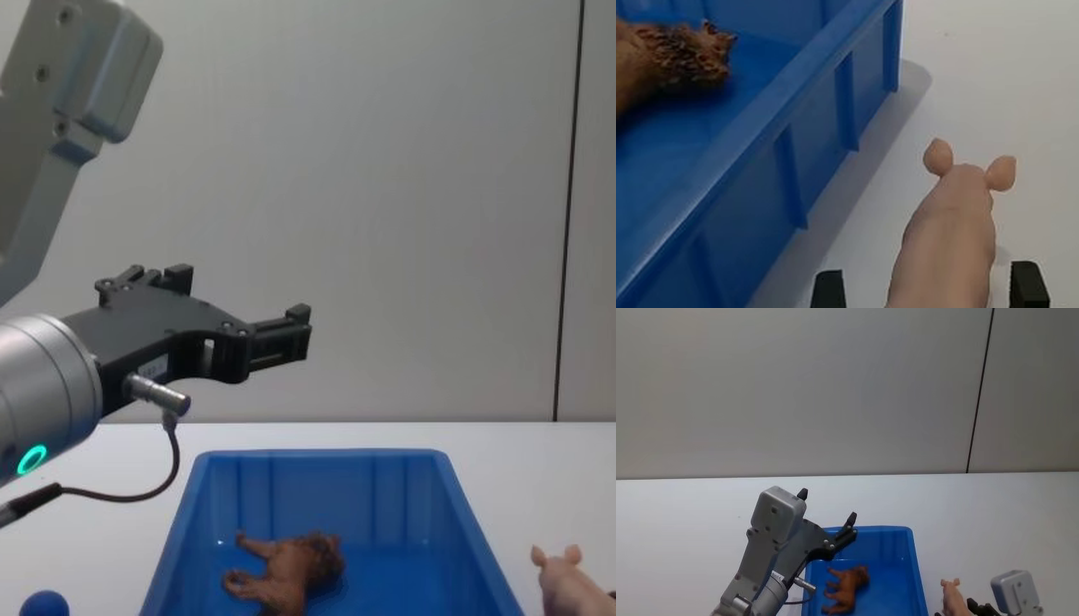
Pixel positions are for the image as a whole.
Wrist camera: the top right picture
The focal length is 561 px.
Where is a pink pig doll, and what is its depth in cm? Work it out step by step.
Position in the image: (950, 215)
Edge pixels: (894, 269), (989, 286)
Size in pixels = √((989 - 894)² + (286 - 269)²) = 97 px
Physical size ≈ 2.8 cm
Distance from the camera = focal length × physical size / size in pixels = 561 × 2.8 / 97 = 16.2 cm
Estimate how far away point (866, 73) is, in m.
0.238
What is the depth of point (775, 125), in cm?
15.9
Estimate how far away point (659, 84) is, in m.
0.249
